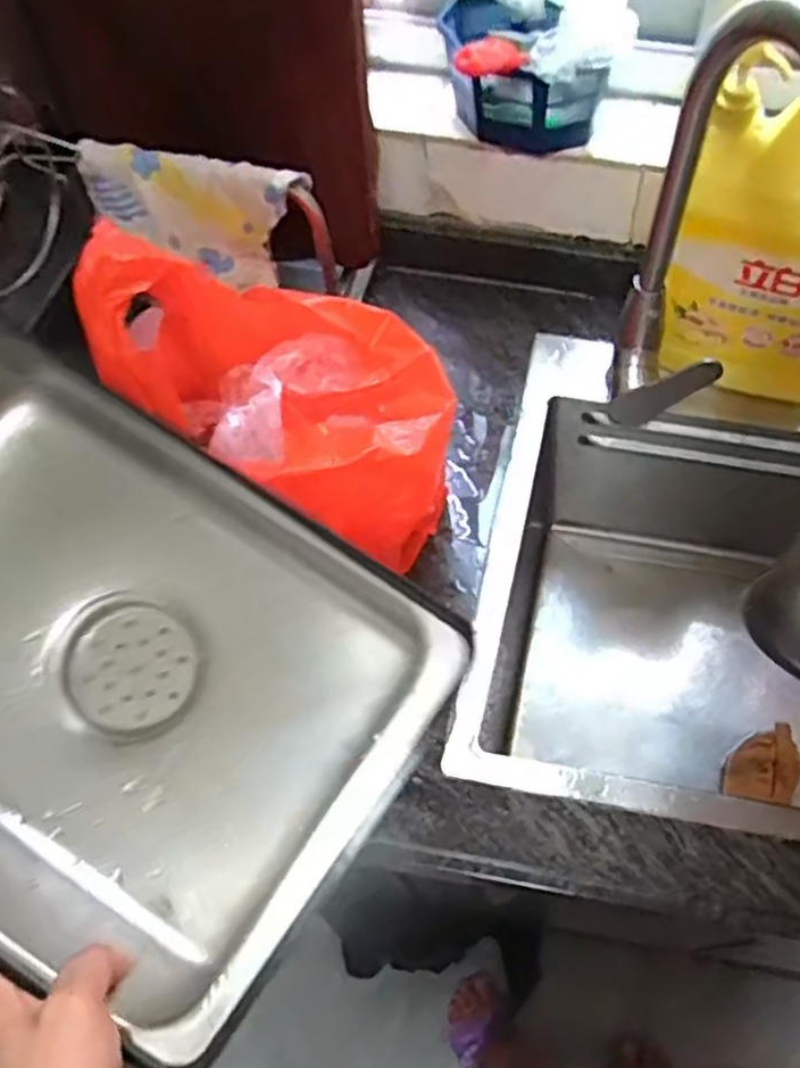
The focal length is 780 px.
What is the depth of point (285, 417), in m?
0.501
